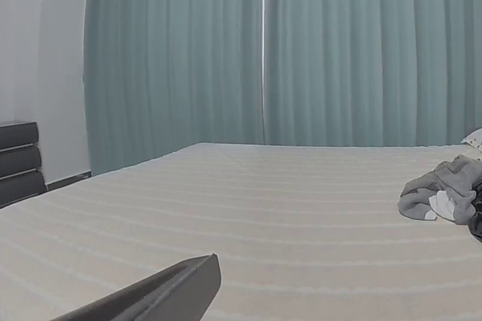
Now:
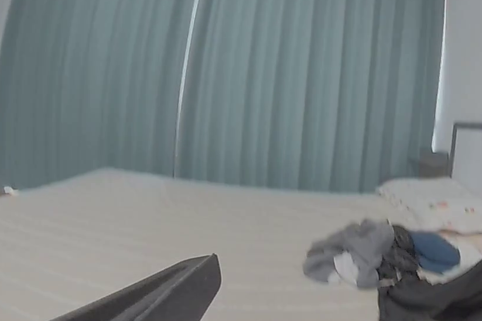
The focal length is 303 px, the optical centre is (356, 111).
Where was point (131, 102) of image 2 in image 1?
[216, 80]
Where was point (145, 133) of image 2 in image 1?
[232, 106]
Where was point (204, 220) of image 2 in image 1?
[297, 174]
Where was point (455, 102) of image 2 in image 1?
out of view
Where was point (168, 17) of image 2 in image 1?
out of view
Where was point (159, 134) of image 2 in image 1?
[245, 106]
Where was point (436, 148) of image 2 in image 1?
out of view
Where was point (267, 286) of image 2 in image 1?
[364, 224]
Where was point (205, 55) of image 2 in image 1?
[280, 25]
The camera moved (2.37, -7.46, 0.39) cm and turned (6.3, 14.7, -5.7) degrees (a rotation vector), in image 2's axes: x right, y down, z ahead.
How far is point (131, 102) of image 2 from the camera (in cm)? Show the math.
In image 1: (216, 80)
Lens distortion: too large to triangulate
Estimated depth ≈ 164.7 cm
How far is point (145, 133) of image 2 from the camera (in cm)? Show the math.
In image 1: (232, 106)
Lens distortion: too large to triangulate
Estimated depth ≈ 166.5 cm
